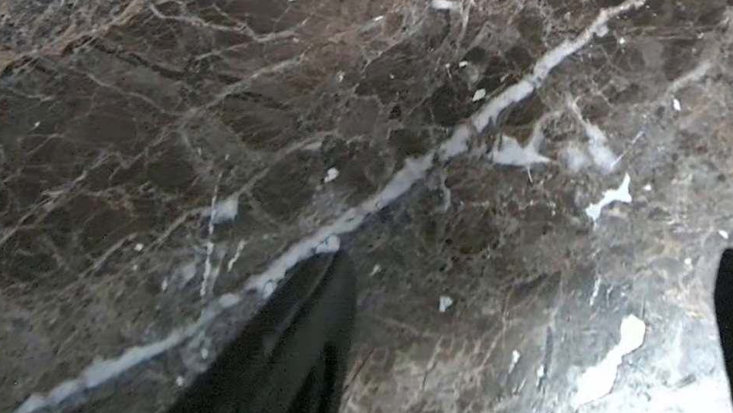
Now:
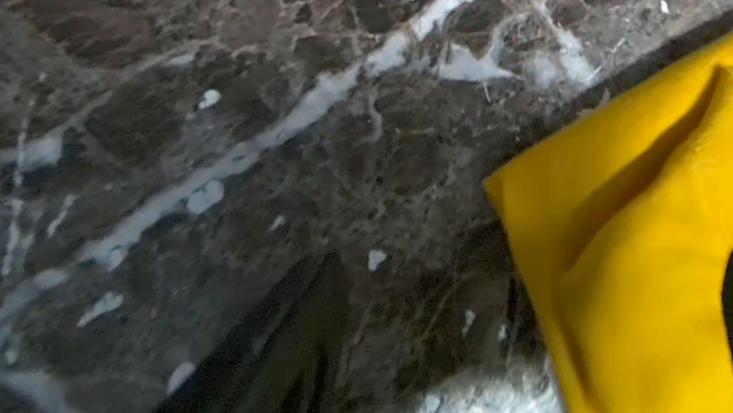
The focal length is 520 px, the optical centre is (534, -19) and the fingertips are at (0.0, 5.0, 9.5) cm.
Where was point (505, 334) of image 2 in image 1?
[543, 373]
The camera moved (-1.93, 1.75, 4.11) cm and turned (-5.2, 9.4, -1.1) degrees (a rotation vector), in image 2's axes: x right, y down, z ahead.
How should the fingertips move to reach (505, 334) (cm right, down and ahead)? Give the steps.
Same point in image 1: (543, 373)
Lens distortion: small
Without the rotation = (543, 373) rotated by (5.2, -9.4, 1.1) degrees = (452, 307)
Parallax in x = 452 - 505 = -53 px
Pixels from centre = 452 - 534 = -82 px
Depth = (focal length * move right - pixels from centre * move ahead) / parallax = (520 * (-1.93) - (-82) * 4.11) / (-53) = (-1003.6 - (-337.02)) / (-53) = -666.58 / (-53) = 12.6 cm
Right of the camera ~ -0.7 cm
Down from the camera ~ 8.1 cm
Offset = (right, down, depth) - fingertips = (-0.7, 8.1, 12.6) - (0.0, 5.0, 9.5) = (-0.7, 3.1, 3.1) cm
Is that point where the fingertips would close? no
